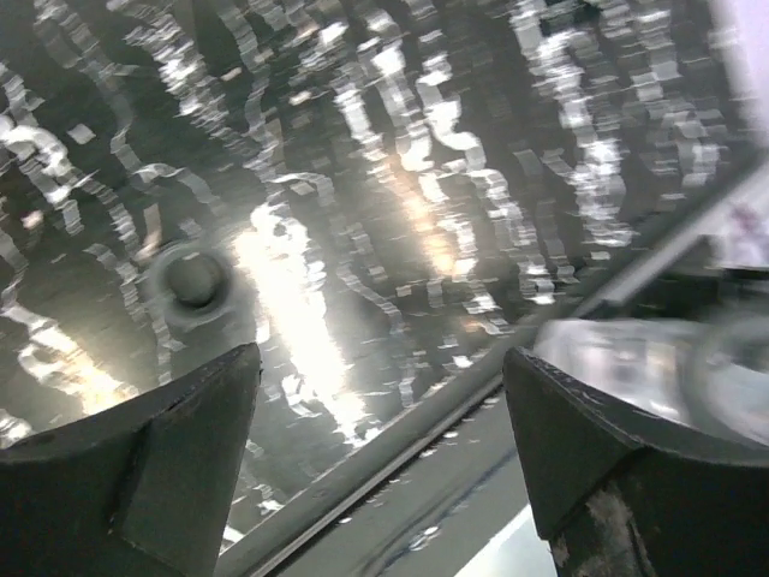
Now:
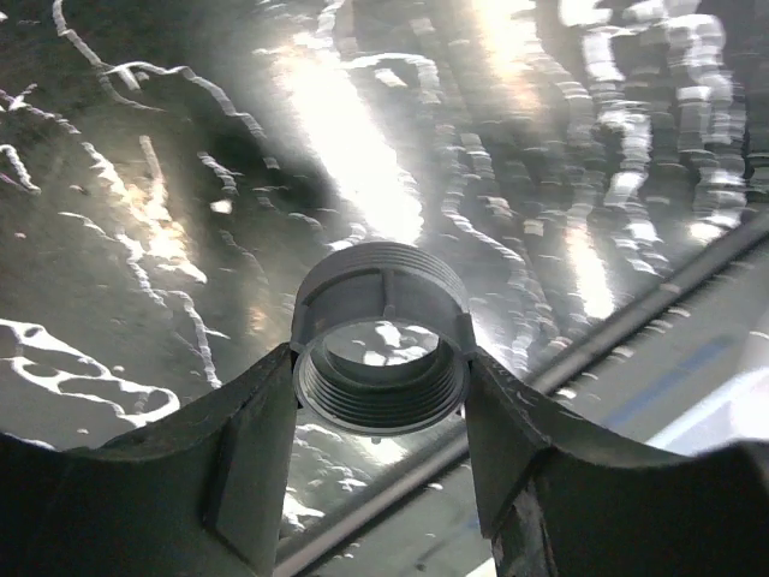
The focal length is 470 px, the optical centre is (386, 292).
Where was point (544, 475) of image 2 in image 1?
on the gripper
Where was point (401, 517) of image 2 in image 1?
[316, 556]
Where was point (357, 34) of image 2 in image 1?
[286, 162]
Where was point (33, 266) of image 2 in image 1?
[59, 280]
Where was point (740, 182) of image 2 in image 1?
[547, 273]
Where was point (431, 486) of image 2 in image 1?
[342, 522]
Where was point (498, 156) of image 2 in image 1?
[373, 240]
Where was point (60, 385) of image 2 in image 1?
[49, 376]
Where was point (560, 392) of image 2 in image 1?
[446, 434]
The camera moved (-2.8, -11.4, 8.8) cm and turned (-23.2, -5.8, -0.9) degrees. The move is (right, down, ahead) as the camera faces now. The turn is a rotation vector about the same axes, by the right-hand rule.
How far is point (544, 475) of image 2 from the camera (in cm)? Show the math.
Match in image 1: it moves with the camera, so can't triangulate
Depth by eye ≈ 7.4 cm
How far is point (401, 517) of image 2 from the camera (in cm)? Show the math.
Match in image 1: (316, 556)
Lens distortion: small
Corrected for the turn = (316, 556) rotated by (23.2, 5.8, 0.9) degrees = (368, 340)
Disparity in y = 340 - 517 = -177 px
Pixels from centre = 340 - 292 = 48 px
Depth = (focal length × move down - pixels from centre × move ahead) / disparity = (470 × (-11.4) - 48 × 8.8) / (-177) = (-5358 - 422.4) / (-177) = -5780.4 / (-177) = 32.7 cm
